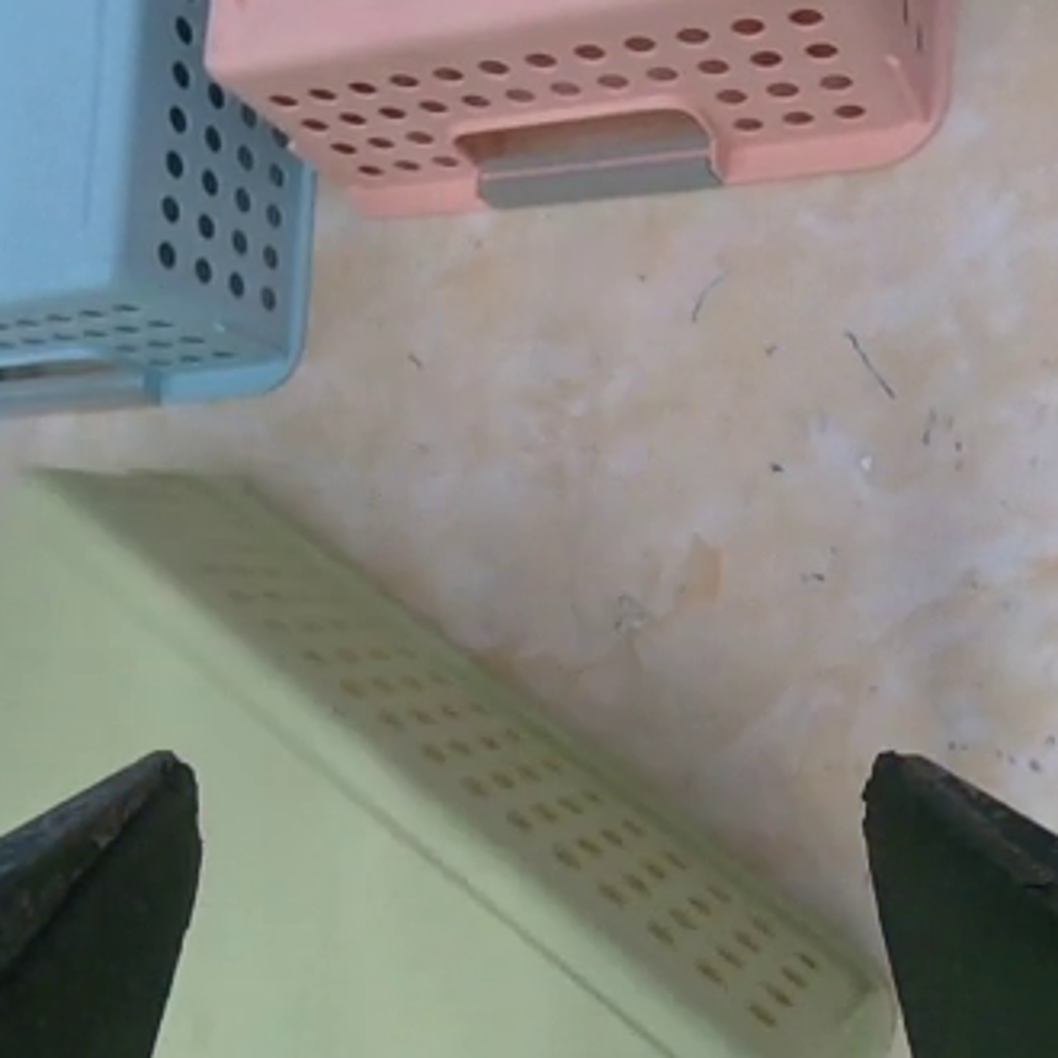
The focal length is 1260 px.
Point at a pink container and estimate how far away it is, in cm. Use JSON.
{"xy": [466, 11], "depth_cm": 32.6}
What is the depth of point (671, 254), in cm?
38.6
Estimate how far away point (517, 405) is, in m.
0.405
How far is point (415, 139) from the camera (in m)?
0.392
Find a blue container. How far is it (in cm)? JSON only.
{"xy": [11, 209], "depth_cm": 39.4}
